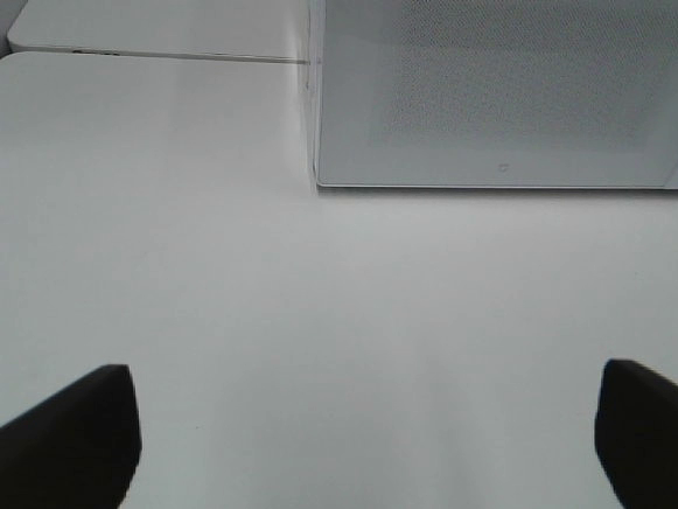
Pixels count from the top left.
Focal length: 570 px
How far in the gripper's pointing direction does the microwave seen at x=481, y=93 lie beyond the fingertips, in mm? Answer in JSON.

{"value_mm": 363}

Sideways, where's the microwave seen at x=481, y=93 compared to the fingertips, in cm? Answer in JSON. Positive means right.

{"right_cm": 9.1}

